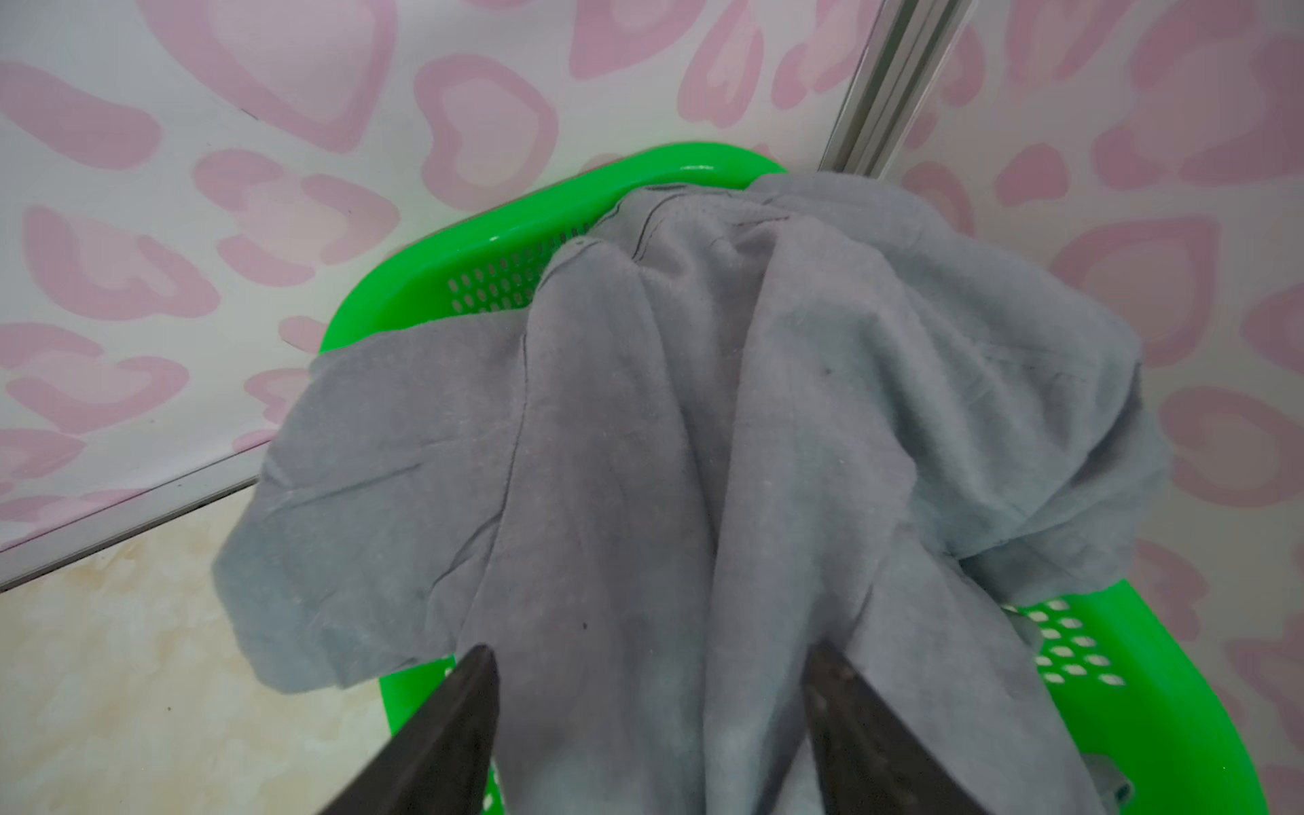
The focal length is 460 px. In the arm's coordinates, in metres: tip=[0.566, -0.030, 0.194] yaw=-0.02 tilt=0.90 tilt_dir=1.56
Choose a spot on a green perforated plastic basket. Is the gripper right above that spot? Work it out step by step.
Green perforated plastic basket: at (1143, 711)
Going straight down, the gripper lands at: (646, 660)
Offset right in the image ≈ 0.193 m
Offset up in the image ≈ -0.021 m
Image right, in the arm's axes = (cos(yaw), sin(yaw)) = (cos(-0.02), sin(-0.02)) = (1.000, -0.020)
Image up, in the arm's axes = (-sin(yaw), cos(yaw)) = (0.020, 1.000)
Move = offset right * image right + offset up * image up = 0.193 * (1.000, -0.020) + (-0.021) * (0.020, 1.000) = (0.193, -0.025) m
Target = tip + move = (0.566, -0.030) + (0.193, -0.025) = (0.759, -0.055) m
Length of the move = sqrt(0.193^2 + (-0.025)^2) = 0.195 m
Lined up (within 0.02 m)? 0.195 >= 0.02, so no
